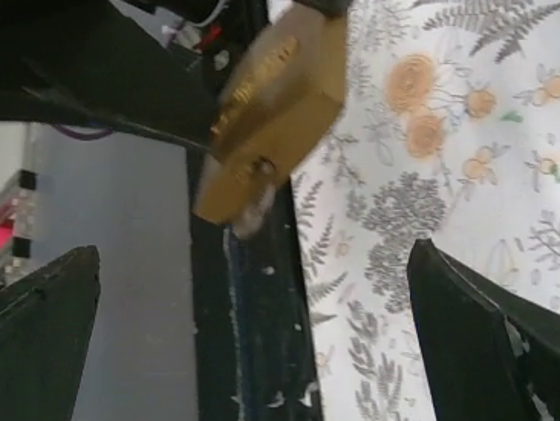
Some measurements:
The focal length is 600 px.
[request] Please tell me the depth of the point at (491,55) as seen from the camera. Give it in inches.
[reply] ~13.7 in
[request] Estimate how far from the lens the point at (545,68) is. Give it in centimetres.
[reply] ~32.3 cm
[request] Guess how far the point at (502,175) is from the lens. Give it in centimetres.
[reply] ~32.8 cm
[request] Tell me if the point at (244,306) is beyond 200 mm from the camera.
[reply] yep
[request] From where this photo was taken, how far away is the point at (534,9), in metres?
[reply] ~0.334 m
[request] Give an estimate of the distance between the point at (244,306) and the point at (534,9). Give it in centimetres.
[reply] ~28.5 cm
